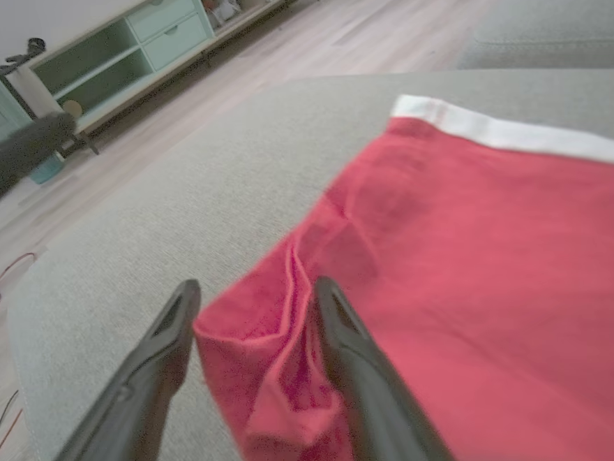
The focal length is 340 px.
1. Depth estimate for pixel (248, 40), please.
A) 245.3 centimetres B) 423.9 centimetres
A)
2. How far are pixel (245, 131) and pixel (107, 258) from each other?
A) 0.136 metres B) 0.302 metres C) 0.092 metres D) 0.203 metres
D)
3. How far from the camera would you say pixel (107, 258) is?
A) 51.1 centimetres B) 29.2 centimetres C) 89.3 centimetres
B)
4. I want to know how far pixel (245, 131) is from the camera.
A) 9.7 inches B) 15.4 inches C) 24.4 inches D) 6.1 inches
B)
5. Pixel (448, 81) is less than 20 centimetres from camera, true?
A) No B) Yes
A)
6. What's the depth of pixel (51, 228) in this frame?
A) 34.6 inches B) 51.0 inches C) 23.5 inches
B)
